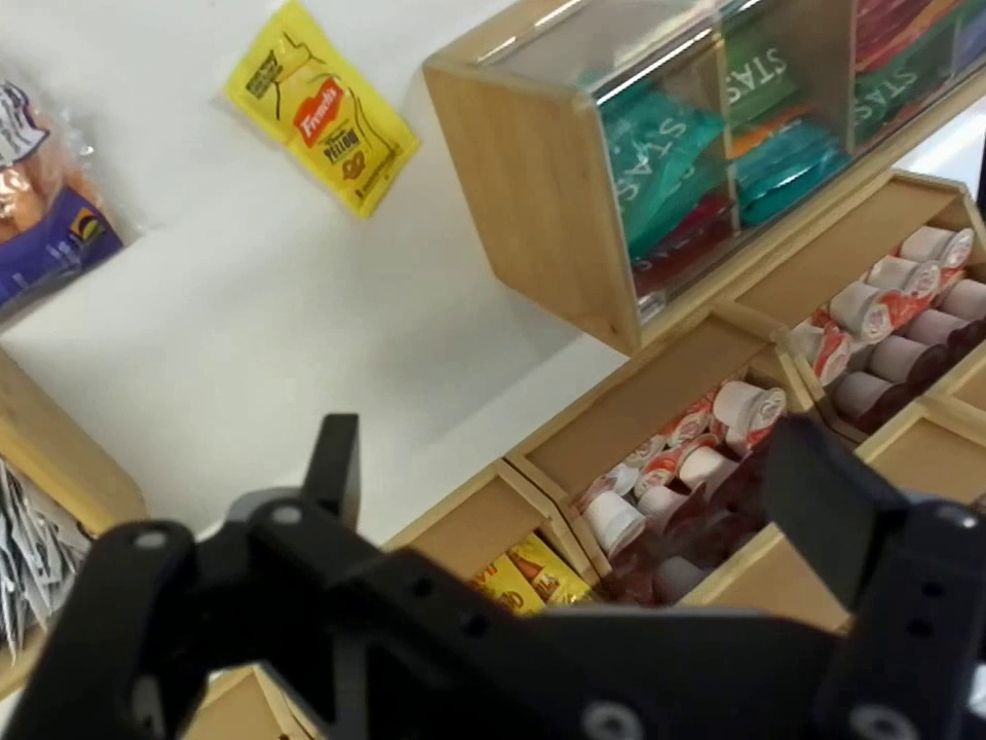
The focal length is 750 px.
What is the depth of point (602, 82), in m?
0.237
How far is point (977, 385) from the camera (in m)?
0.362
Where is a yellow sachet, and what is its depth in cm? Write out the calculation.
Position in the image: (304, 94)
Opposite edges: (254, 43), (398, 172)
Size in the image = √((398 − 254)² + (172 − 43)²) = 193 px
Actual size ≈ 7.5 cm
Depth = focal length × actual size / size in the image = 750 × 7.5 / 193 = 29.1 cm
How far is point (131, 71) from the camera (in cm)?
25.0
